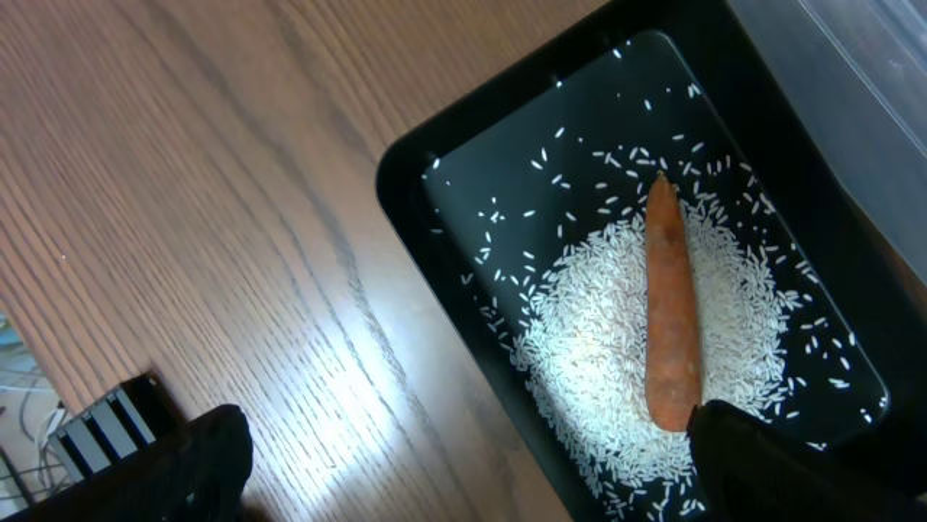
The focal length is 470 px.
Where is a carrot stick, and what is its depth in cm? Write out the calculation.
Pixel: (669, 311)
Opposite edges: (673, 184), (673, 431)
Apparent size = 431 - 184 = 247 px
Real size ≈ 12.5 cm
Distance = focal length * real size / apparent size = 470 * 12.5 / 247 = 23.8 cm
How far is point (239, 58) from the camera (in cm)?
27.4
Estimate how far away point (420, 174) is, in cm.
26.3
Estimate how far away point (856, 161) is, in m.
0.243
